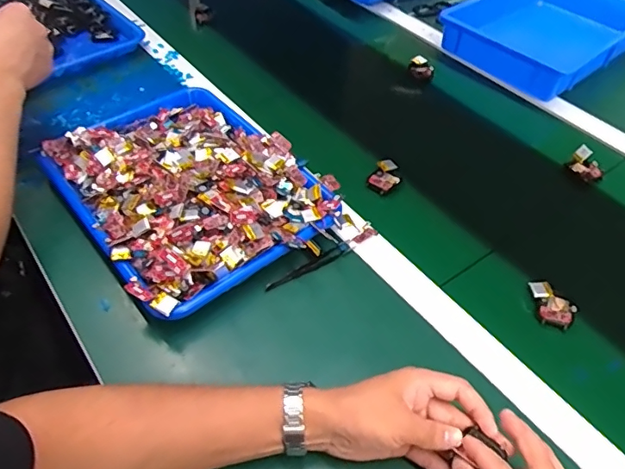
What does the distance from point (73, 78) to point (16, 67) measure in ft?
0.880

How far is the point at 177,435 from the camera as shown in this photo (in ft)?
1.288

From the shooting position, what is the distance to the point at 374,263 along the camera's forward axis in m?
0.579

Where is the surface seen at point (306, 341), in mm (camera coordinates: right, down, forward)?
(-7, 120, 574)

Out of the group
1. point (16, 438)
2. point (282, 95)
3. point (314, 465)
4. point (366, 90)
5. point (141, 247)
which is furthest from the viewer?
point (366, 90)

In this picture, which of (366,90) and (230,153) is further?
(366,90)

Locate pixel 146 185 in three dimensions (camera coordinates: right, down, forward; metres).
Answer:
(-0.186, -0.054, 0.573)

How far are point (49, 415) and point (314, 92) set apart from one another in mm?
1791

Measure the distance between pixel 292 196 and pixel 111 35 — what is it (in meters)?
0.526

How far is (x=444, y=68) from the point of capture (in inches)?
36.14

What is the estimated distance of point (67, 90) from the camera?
785mm

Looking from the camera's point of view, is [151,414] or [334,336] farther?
[334,336]

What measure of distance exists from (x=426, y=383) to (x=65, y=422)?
0.278m

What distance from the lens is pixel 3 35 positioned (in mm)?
537

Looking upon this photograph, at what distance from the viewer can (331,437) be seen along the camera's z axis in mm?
406

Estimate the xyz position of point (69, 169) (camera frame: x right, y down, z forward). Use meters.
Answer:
(-0.300, -0.080, 0.632)

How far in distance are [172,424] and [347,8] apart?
2.993 feet

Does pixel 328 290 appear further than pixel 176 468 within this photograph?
Yes

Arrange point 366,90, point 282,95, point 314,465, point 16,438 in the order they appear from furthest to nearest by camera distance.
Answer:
point 366,90
point 282,95
point 314,465
point 16,438

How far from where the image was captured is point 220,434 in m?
0.398

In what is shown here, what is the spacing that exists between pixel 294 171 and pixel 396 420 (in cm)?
32.2

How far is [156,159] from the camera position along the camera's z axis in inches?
23.45

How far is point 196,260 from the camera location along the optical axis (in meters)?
0.510
